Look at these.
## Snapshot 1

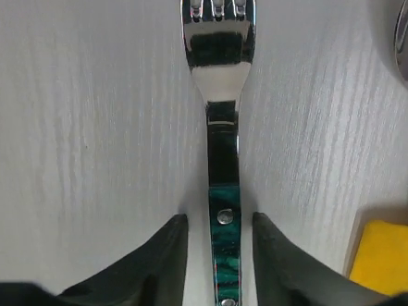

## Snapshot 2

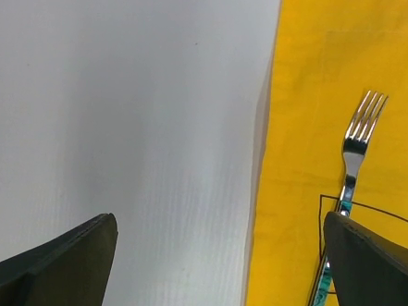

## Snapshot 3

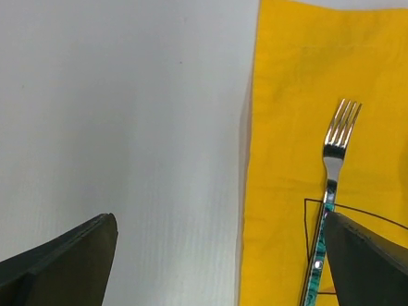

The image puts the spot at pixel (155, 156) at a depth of 0.33 metres.
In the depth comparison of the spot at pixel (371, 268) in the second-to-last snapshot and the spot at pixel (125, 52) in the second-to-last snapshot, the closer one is the spot at pixel (371, 268) in the second-to-last snapshot.
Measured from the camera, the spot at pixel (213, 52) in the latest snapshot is 0.34 metres away.
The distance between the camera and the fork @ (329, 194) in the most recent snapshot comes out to 0.34 metres.
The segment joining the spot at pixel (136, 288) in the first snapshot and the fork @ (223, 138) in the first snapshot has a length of 0.07 metres.
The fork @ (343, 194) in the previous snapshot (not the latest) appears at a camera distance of 0.32 metres.
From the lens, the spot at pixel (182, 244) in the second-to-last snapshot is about 0.31 metres away.
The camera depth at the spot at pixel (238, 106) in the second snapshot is 0.32 metres.
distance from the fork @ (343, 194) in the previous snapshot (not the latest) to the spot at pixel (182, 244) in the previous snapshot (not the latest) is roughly 0.15 metres
